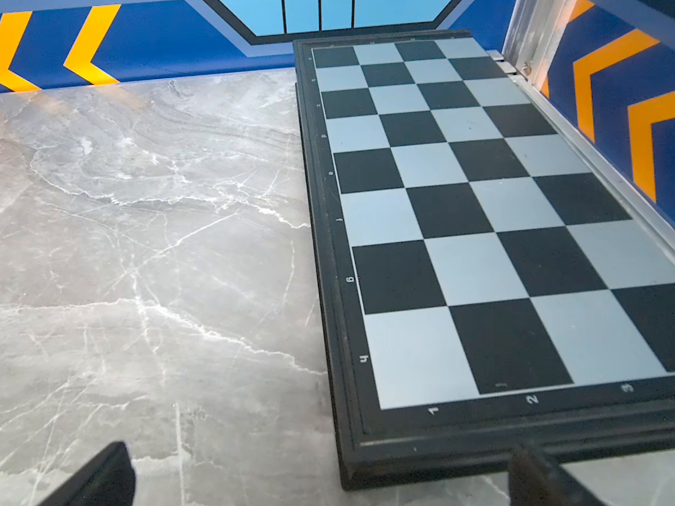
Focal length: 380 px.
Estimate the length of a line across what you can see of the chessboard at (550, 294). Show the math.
True size ≈ 21.0 cm
Endpoints: (525, 96), (571, 458)
Size in pixels = √((571 − 525)² + (458 − 96)²) = 365 px
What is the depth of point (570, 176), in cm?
21.0
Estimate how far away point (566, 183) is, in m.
0.207
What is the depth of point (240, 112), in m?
0.336
